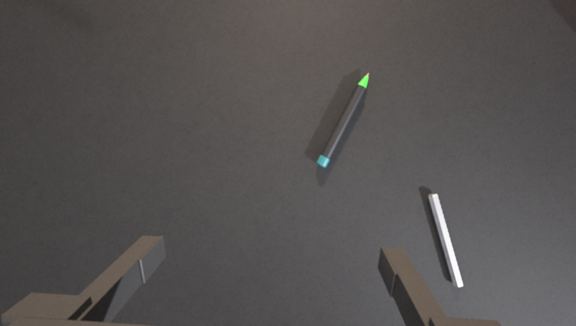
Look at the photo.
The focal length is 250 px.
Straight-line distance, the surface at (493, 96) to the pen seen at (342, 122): 13.8 centimeters.
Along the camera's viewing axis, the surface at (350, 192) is 22.7 centimeters out.
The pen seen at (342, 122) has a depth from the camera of 21.7 centimeters.
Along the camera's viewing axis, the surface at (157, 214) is 23.6 centimeters out.
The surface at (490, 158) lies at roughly 22.0 centimeters from the camera.
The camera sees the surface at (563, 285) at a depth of 21.7 centimeters.
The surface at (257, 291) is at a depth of 23.1 centimeters.
